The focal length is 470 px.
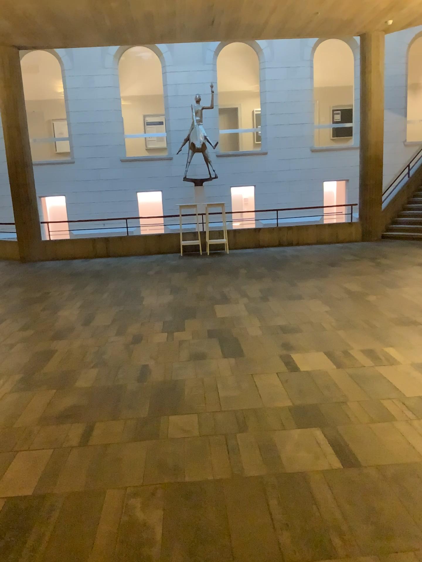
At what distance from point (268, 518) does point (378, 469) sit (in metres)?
0.71

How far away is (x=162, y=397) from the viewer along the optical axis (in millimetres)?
3502

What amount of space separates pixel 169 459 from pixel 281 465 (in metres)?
0.64

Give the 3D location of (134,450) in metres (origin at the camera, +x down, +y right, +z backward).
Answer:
(1.05, -0.46, -2.80)

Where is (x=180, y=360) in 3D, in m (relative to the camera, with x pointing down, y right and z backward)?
(0.78, -0.27, -4.25)

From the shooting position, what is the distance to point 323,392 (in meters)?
3.43

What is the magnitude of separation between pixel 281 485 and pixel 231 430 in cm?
63

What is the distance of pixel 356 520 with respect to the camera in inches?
84.2

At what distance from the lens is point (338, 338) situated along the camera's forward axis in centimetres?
459

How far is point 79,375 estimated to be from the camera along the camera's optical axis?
13.0ft

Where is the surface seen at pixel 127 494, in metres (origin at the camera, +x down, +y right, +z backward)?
(1.13, -0.42, -2.40)

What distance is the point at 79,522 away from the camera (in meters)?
2.21

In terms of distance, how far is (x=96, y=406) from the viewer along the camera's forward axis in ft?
11.1

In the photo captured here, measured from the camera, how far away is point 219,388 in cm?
362

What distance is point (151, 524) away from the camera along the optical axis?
2174 mm

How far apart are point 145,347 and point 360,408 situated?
7.31 feet
